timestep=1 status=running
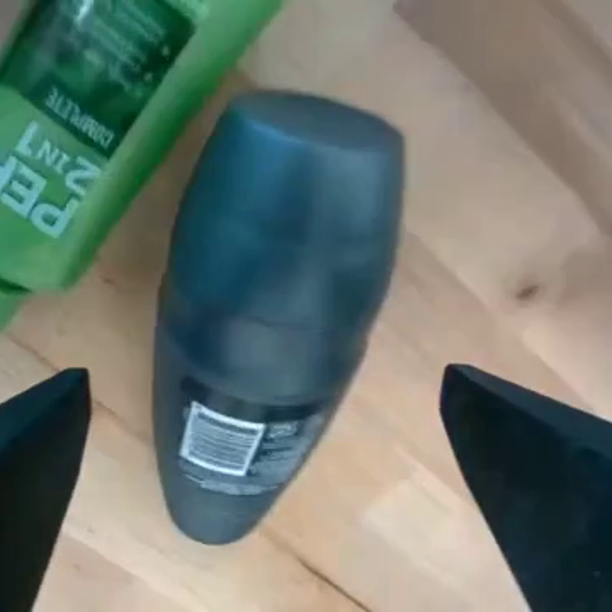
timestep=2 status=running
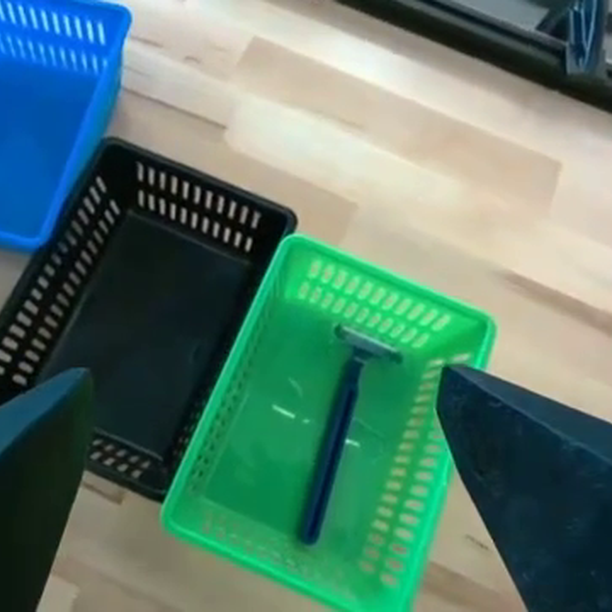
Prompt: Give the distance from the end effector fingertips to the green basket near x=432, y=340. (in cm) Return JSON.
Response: {"estimate_cm": 21.7}

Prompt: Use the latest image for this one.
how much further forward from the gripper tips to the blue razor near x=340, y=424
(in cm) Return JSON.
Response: {"estimate_cm": 16.8}

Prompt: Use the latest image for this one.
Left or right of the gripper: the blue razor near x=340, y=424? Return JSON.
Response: {"estimate": "right"}

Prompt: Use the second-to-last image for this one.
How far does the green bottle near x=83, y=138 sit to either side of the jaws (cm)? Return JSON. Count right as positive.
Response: {"right_cm": -3.6}

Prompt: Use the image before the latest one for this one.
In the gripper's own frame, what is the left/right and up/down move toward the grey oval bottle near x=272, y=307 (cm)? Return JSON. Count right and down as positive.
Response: {"right_cm": -0.2, "down_cm": -1.8}

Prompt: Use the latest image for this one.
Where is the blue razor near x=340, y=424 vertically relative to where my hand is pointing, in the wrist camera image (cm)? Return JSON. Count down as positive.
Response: {"down_cm": 11.4}

